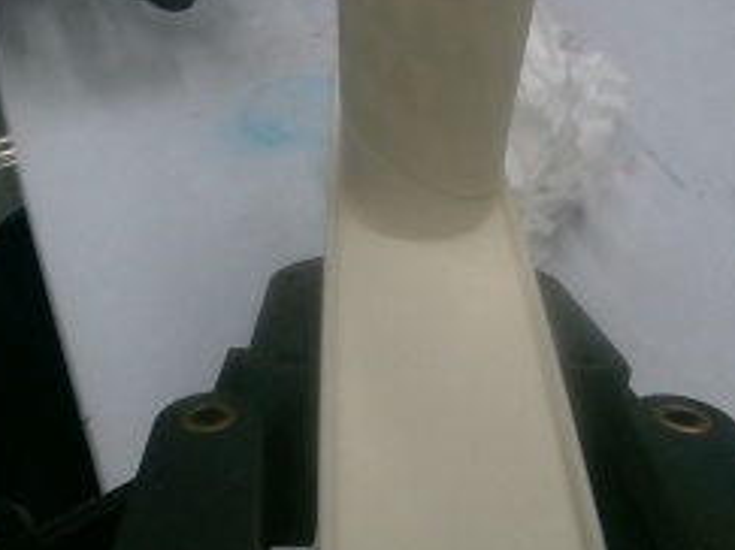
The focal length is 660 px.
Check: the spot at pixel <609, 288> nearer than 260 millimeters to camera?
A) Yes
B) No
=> A) Yes
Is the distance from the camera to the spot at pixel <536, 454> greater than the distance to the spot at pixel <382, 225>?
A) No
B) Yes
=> A) No
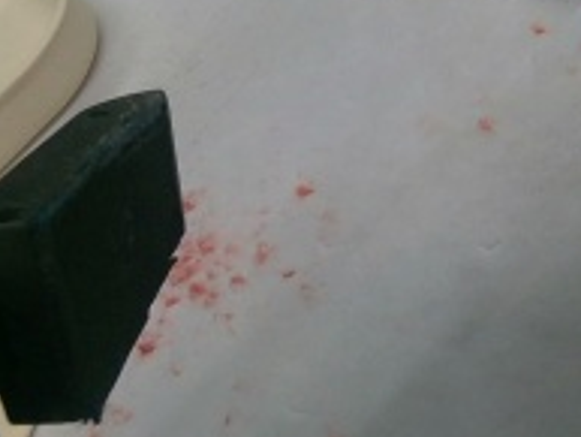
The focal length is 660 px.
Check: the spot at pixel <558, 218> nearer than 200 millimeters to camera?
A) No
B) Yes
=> B) Yes
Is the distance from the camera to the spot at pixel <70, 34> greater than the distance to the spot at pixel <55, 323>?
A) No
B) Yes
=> B) Yes
